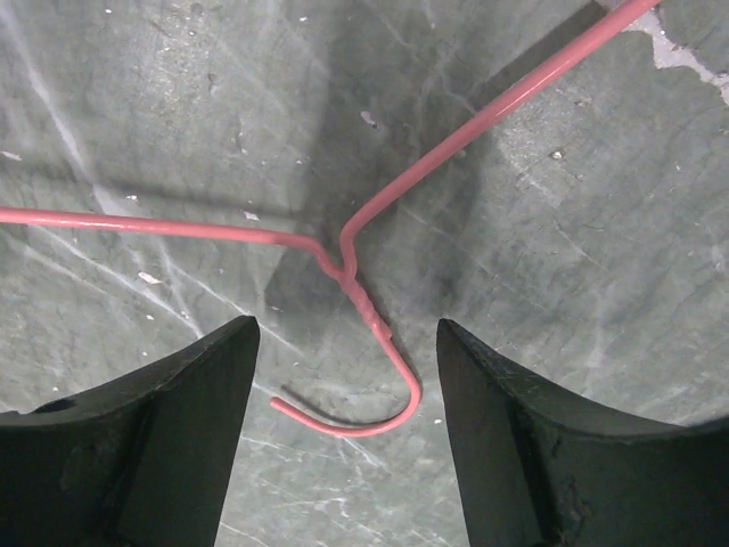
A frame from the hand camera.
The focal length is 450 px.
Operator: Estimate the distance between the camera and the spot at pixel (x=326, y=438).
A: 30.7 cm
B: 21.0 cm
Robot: B: 21.0 cm
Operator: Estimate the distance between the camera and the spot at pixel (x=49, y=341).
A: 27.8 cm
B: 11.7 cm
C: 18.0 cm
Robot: C: 18.0 cm
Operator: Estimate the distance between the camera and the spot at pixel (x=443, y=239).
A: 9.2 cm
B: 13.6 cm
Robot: B: 13.6 cm
